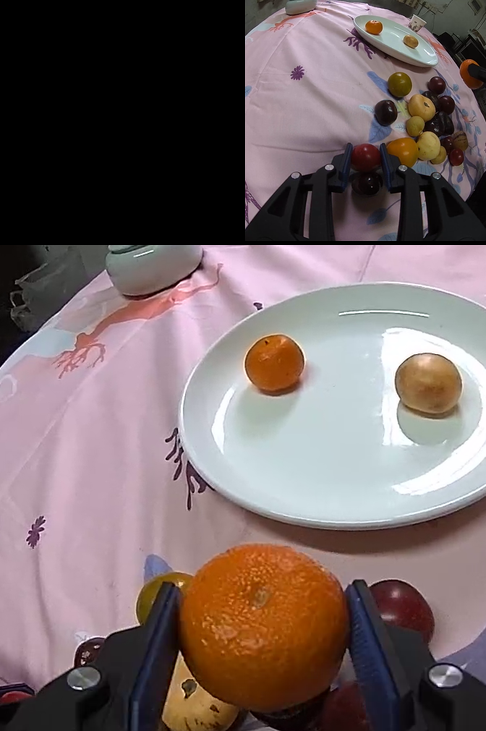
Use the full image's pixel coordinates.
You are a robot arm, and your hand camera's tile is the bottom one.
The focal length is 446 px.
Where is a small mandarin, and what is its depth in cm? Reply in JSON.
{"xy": [273, 363], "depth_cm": 31.6}
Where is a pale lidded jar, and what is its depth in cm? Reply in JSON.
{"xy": [152, 253], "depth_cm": 51.5}
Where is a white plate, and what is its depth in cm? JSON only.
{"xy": [309, 478], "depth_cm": 27.6}
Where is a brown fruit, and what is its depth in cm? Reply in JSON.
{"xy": [428, 385], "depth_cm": 26.7}
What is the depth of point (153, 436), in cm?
35.4
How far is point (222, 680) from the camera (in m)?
0.10
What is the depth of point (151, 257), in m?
0.52
